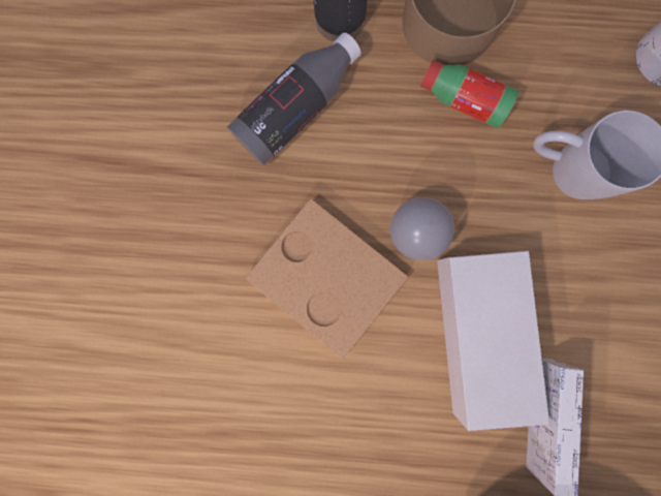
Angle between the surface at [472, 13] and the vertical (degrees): 90
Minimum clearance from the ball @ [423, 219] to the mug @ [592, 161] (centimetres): 11.6
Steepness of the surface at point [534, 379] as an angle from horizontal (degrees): 0
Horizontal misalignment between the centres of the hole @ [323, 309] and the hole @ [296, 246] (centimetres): 7.4
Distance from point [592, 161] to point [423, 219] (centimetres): 22.6
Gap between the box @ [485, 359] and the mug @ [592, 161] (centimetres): 9.0
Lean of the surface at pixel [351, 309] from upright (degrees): 90
